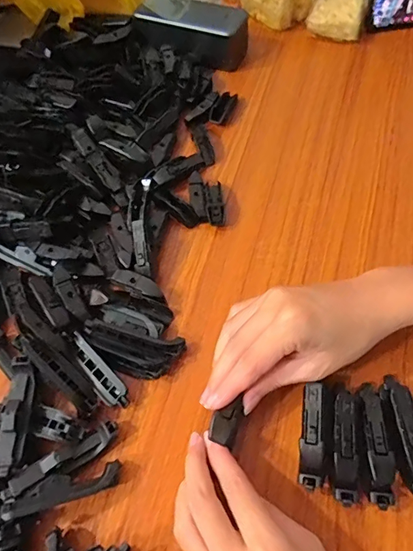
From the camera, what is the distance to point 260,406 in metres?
0.31

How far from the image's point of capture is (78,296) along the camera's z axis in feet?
1.10

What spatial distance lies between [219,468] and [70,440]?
101 mm

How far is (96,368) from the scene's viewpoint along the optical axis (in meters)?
0.32

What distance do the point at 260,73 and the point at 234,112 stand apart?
80 mm

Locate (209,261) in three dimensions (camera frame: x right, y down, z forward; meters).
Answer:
(0.003, -0.013, 0.376)

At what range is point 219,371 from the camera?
293 mm

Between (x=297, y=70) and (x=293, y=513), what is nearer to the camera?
(x=293, y=513)

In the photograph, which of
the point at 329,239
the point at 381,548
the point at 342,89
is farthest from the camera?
the point at 342,89

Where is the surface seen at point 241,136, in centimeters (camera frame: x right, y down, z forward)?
(3.8, -14.9, 44.8)

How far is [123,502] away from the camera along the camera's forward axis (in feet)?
0.96

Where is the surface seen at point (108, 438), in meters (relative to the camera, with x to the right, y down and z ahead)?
(-0.066, 0.108, 0.297)

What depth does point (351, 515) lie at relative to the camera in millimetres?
280

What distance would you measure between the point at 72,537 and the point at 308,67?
0.52 metres

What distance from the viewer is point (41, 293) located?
33.8 centimetres

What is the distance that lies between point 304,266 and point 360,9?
0.36m

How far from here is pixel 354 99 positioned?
47.3 cm

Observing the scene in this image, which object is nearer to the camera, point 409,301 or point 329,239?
point 409,301

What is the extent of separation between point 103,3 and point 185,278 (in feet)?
1.34

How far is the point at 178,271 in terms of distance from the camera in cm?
37.2

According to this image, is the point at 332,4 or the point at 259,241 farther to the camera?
the point at 332,4

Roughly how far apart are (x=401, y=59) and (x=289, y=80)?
0.447 feet

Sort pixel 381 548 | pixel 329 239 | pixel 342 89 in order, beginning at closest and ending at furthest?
pixel 381 548
pixel 329 239
pixel 342 89
